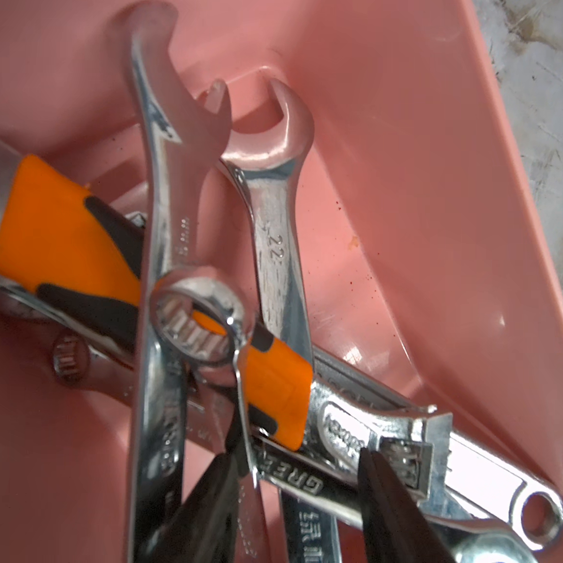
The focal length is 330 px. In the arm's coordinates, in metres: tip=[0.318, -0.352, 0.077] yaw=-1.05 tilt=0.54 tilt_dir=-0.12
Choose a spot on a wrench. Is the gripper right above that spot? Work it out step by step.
Wrench: at (261, 160)
Where the gripper would land: (257, 393)
Error right in the image ~ -0.004 m
Error up in the image ~ 0.091 m
Image right, in the arm's axes = (cos(yaw), sin(yaw)) = (cos(-1.05), sin(-1.05)) = (0.498, -0.867)
Image up, in the arm's axes = (-sin(yaw), cos(yaw)) = (0.867, 0.498)
Move = error right * image right + error up * image up = -0.004 * (0.498, -0.867) + 0.091 * (0.867, 0.498) = (0.077, 0.049) m
Target = tip + move = (0.318, -0.352) + (0.077, 0.049) = (0.395, -0.303) m
Distance to move = sqrt(0.077**2 + 0.049**2) = 0.091 m
Lined up (within 0.02 m)? 0.091 >= 0.02, so no
